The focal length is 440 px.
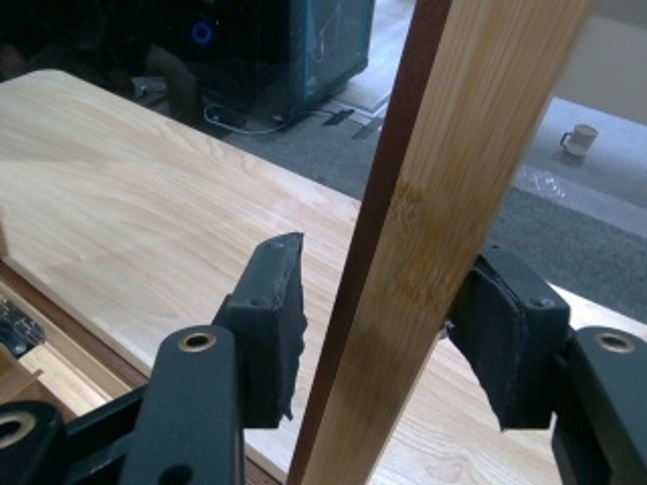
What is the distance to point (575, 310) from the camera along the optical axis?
33.7 centimetres

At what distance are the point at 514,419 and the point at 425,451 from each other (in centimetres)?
20.8

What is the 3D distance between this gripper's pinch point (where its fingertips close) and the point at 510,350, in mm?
44

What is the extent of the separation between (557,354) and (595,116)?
230.8cm

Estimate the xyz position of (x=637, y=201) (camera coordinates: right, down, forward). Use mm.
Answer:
(1135, -150, 1527)

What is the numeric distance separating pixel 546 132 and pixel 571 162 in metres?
0.213

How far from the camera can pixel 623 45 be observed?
3.797 ft

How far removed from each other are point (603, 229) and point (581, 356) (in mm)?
1616

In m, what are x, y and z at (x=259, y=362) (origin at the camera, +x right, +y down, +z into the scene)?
(-0.011, 0.021, 0.076)

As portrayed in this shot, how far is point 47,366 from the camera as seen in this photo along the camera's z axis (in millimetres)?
207

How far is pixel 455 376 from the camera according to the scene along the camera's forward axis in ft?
0.965

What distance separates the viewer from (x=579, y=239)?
4.492ft

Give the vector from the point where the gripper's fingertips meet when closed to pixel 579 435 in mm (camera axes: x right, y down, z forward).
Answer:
(27, 24, -44)

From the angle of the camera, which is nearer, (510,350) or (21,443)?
(21,443)

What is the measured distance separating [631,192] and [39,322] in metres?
1.868

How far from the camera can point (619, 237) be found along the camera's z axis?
4.565 feet

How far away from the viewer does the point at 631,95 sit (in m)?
1.229

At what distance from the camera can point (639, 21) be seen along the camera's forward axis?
3.655 feet

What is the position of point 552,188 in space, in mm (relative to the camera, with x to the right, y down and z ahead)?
(827, -193, 1543)

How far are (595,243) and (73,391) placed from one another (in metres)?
1.525

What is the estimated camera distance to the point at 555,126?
1.851 metres

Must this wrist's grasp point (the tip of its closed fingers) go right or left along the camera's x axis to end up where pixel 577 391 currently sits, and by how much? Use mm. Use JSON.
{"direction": "right", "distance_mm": 25}
